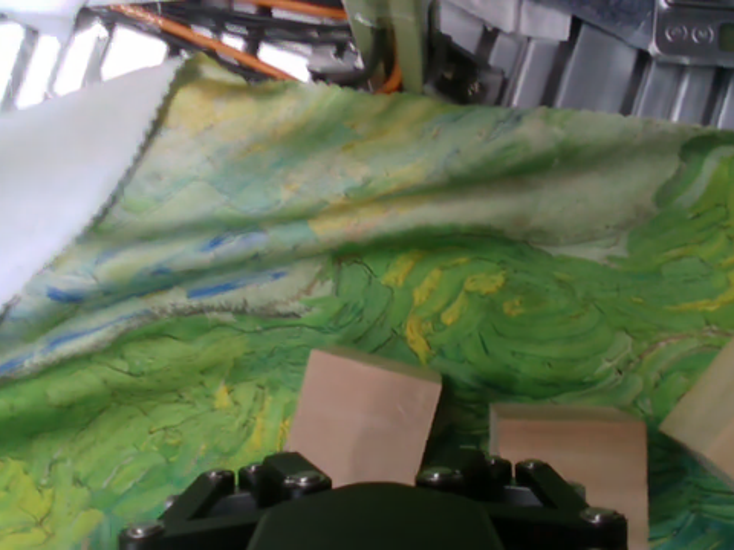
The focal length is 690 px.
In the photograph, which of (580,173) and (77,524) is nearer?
(580,173)

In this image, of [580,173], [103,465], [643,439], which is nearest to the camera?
[643,439]

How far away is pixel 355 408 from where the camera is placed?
29.6 cm

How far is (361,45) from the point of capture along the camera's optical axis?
29.1 cm

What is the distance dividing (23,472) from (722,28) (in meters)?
0.42

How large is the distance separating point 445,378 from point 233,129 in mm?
167

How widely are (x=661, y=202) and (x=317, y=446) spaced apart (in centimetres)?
20.3

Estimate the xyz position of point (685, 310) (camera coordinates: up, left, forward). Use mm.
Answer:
(-18, -159, 341)

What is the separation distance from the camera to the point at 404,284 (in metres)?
0.35

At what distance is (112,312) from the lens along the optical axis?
0.36 m

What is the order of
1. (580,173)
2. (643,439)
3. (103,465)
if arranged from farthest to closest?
(103,465)
(580,173)
(643,439)

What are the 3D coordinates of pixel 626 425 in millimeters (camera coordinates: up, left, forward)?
(-63, -108, 286)

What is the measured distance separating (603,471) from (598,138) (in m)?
0.16

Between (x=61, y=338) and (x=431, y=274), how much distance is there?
0.20 meters

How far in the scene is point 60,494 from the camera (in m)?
0.37

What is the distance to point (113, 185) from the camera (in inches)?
14.53

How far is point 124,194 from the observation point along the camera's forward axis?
1.212ft

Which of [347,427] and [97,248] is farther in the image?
[97,248]

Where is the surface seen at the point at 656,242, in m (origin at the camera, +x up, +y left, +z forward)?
(0.016, -0.144, 0.341)

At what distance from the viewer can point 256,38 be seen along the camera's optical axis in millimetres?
370

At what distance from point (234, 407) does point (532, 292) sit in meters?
0.16

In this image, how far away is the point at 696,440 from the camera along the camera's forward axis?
0.29 meters
